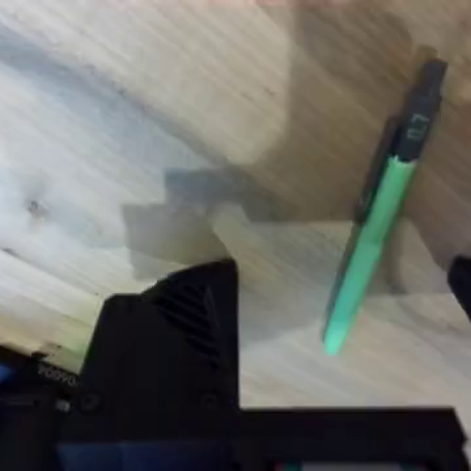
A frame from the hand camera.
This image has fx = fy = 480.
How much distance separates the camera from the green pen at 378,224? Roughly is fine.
19 centimetres
